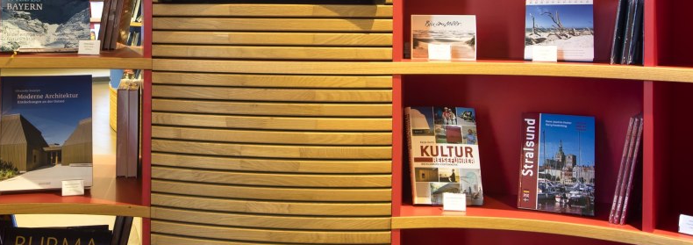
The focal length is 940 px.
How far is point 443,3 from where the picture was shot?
11.3 feet

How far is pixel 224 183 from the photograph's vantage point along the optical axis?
3.00 m

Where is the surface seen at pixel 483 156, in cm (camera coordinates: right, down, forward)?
(49, 12, 351)

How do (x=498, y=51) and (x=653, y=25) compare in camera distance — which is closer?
(x=653, y=25)

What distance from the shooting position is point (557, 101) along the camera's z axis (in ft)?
11.2

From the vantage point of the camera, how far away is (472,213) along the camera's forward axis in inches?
125

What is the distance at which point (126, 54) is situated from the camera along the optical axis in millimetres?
3061

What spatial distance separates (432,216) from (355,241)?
27cm

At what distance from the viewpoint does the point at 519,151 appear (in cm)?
344

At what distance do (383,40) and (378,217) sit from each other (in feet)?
1.83

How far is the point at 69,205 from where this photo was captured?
118 inches

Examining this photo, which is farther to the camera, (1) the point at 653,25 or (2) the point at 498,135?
(2) the point at 498,135

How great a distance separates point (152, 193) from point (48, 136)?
1.42 feet

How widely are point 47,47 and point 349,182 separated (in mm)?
1101

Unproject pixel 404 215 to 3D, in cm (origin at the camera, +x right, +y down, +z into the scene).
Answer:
(18, 30, 310)

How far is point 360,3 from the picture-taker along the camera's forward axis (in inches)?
116

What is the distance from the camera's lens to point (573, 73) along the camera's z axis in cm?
296

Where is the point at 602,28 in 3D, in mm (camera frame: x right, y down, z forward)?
(859, -319, 3332)

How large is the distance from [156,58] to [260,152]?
0.46 m

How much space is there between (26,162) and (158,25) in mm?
670
